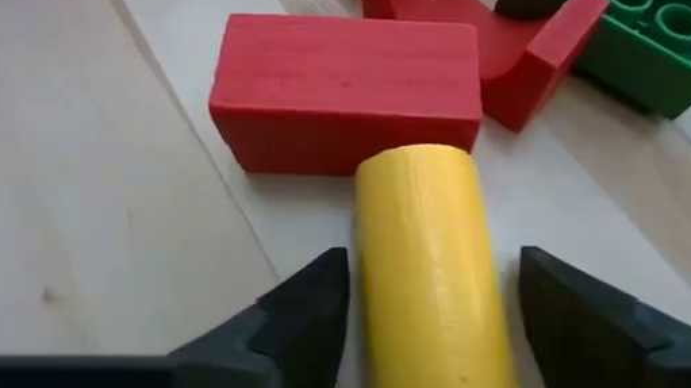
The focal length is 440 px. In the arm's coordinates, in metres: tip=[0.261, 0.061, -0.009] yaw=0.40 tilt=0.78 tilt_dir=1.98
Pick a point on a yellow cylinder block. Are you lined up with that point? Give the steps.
Yellow cylinder block: pixel (432, 284)
Going straight down, the gripper lands at: (430, 267)
Gap right in the image ≈ -0.002 m
Gap up in the image ≈ -0.009 m
Image right, in the arm's axes = (cos(yaw), sin(yaw)) = (cos(0.40), sin(0.40)) = (0.921, 0.389)
Image up, in the arm's axes = (-sin(yaw), cos(yaw)) = (-0.389, 0.921)
Move = gap right * image right + gap up * image up = -0.002 * (0.921, 0.389) + (-0.009) * (-0.389, 0.921) = (0.002, -0.009) m
New position = tip + move = (0.261, 0.061) + (0.002, -0.009) = (0.263, 0.052) m
Distance to move = sqrt(0.002^2 + (-0.009)^2) = 0.009 m
Lined up (within 0.02 m)? 0.009 < 0.02, so yes
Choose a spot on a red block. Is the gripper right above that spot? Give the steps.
Red block: pixel (344, 89)
Going straight down, the gripper lands at: (430, 267)
Gap right in the image ≈ -0.020 m
Gap up in the image ≈ 0.033 m
Image right, in the arm's axes = (cos(yaw), sin(yaw)) = (cos(0.40), sin(0.40)) = (0.921, 0.389)
Image up, in the arm's axes = (-sin(yaw), cos(yaw)) = (-0.389, 0.921)
Move = gap right * image right + gap up * image up = -0.020 * (0.921, 0.389) + 0.033 * (-0.389, 0.921) = (-0.031, 0.023) m
New position = tip + move = (0.261, 0.061) + (-0.031, 0.023) = (0.230, 0.084) m
Distance to move = sqrt((-0.031)^2 + 0.023^2) = 0.039 m
Lined up (within 0.02 m)? 0.039 >= 0.02, so no
